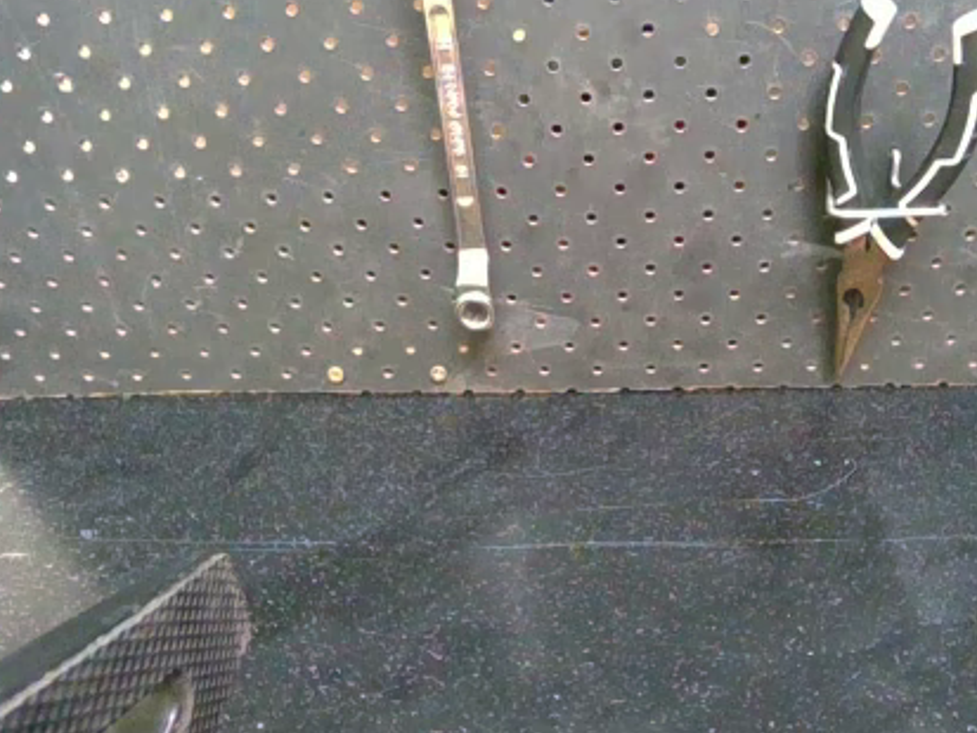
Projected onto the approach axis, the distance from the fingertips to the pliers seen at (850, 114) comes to 235 mm.
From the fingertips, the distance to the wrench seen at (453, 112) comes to 249 mm.
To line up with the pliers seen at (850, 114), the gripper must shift right.
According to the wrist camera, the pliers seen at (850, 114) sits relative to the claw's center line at 11 mm up.
